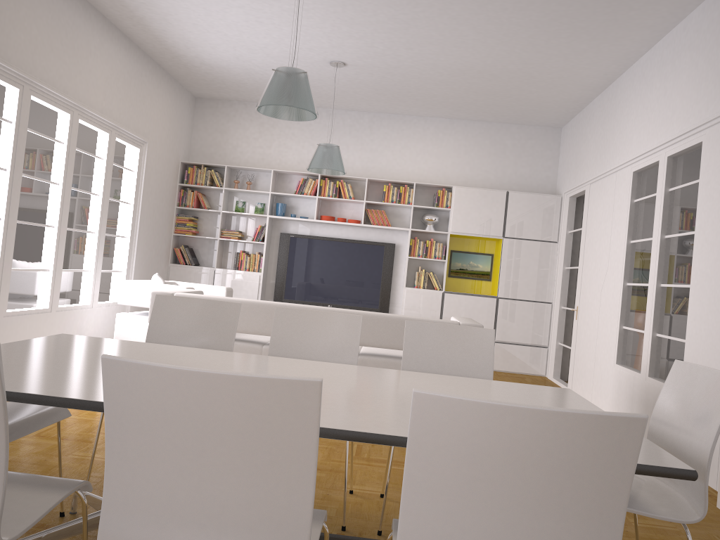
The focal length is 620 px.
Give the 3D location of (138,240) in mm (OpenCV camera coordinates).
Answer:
(-2741, -208, 7704)

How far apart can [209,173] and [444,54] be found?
397 centimetres

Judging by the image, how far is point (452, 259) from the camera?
886cm

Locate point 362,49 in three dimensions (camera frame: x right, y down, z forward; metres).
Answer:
(0.03, -2.19, 6.58)

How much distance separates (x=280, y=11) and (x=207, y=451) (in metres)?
5.24

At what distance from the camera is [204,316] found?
337 centimetres

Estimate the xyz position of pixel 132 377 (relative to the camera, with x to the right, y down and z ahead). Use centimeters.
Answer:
(-48, 25, 130)

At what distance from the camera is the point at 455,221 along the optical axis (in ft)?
28.2

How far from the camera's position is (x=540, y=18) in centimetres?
540

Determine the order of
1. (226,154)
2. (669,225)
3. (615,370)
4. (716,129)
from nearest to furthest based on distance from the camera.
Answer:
(716,129), (669,225), (615,370), (226,154)

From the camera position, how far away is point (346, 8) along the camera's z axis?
5.58m

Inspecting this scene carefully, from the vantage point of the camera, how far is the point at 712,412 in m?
2.11

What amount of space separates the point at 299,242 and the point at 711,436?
722 centimetres

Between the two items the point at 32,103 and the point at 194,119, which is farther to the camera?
the point at 194,119

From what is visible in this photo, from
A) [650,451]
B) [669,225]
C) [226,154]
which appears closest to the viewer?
[650,451]

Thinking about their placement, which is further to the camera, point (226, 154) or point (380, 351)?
point (226, 154)

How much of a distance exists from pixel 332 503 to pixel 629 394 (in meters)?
3.49

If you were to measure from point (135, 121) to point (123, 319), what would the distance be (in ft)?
7.94

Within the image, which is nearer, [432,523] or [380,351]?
[432,523]

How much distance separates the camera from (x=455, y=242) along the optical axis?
29.1ft

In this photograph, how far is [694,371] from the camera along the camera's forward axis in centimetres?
236

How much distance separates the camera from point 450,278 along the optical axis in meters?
8.87

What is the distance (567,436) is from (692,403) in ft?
4.34
